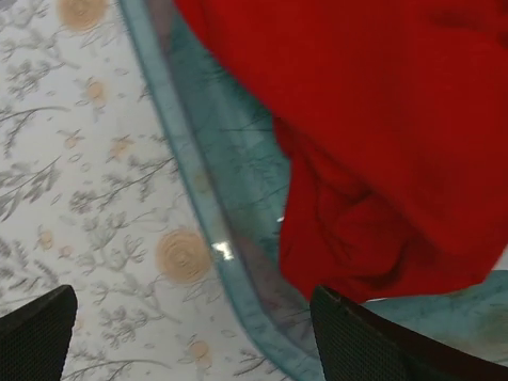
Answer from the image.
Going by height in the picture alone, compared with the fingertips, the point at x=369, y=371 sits lower.
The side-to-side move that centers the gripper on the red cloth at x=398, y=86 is 82 millimeters to the right.
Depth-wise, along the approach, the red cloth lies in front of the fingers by 72 millimeters.
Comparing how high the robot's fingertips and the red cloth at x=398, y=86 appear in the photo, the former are lower.
